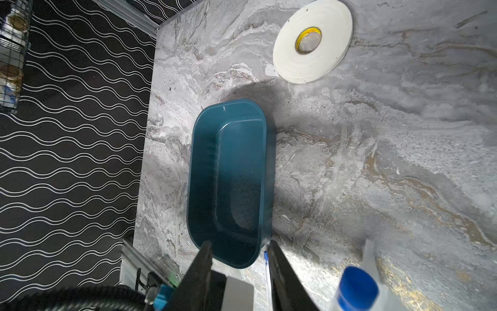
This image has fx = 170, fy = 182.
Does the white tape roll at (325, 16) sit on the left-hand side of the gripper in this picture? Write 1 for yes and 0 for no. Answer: 0
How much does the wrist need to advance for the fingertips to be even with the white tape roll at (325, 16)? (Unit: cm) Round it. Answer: Close to 26 centimetres.
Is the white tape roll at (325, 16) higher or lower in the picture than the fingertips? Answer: In the picture, the white tape roll at (325, 16) appears higher than the fingertips.
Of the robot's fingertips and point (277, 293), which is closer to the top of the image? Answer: The robot's fingertips are closer to the top edge than point (277, 293).
